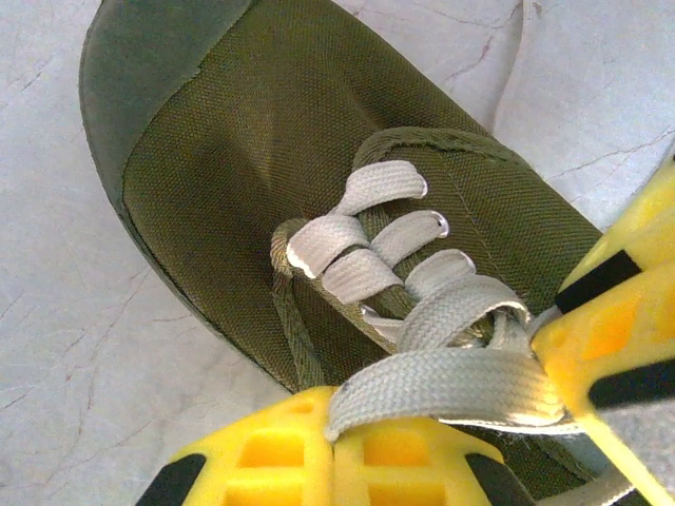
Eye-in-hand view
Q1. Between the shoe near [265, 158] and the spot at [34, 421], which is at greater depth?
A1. the spot at [34, 421]

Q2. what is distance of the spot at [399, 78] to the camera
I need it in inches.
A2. 4.7 in

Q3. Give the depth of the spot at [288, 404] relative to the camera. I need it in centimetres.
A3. 8.1 cm

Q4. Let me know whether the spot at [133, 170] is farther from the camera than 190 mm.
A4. no

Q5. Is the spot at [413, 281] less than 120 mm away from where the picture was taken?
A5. yes

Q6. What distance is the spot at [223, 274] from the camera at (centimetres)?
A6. 11.8 cm

